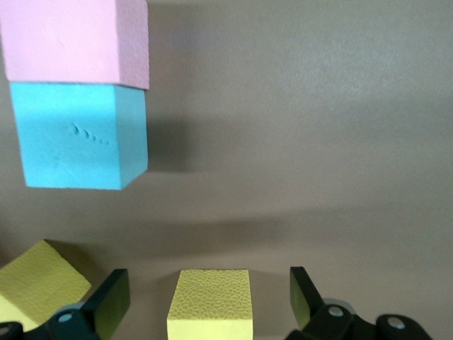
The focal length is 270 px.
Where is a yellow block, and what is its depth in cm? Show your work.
Position in the image: (209, 304)
Opposite edges: (170, 304), (251, 304)
Span in pixels = 251 − 170 = 81 px
Real span ≈ 6.1 cm
Distance from the camera = focal length × real span / span in pixels = 270 × 6.1 / 81 = 20.3 cm
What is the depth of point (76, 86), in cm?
14.9
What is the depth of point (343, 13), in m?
0.19
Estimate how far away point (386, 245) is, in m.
0.23
